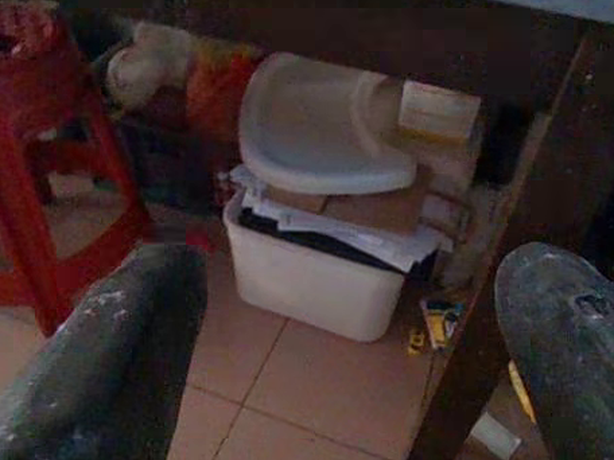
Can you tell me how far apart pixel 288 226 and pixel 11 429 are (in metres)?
0.75

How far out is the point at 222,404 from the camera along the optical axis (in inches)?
33.45

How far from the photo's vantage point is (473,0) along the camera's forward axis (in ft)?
1.17

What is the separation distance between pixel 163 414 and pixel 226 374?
0.84 metres

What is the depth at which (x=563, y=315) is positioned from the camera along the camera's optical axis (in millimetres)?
79

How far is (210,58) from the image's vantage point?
3.344ft

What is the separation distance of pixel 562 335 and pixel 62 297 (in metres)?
0.90

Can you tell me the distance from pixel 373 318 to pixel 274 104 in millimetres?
406

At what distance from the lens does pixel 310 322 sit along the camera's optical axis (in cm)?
93.7

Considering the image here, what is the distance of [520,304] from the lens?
92 mm

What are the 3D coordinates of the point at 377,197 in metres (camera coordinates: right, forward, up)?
(0.108, 0.842, 0.050)

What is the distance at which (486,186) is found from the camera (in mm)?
929

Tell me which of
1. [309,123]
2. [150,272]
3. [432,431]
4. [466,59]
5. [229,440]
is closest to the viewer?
[150,272]

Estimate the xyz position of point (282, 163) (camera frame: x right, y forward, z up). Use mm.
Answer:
(-38, 851, 102)

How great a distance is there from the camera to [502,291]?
0.10 metres

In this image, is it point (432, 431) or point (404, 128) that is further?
point (404, 128)

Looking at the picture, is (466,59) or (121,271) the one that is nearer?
(121,271)

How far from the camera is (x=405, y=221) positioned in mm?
811

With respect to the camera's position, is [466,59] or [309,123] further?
[309,123]

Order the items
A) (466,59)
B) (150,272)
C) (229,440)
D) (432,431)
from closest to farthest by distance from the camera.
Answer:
(150,272)
(466,59)
(432,431)
(229,440)

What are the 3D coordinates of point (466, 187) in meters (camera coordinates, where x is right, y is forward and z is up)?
(0.263, 0.903, 0.070)

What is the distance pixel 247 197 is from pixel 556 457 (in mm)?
782

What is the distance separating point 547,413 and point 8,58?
0.80m
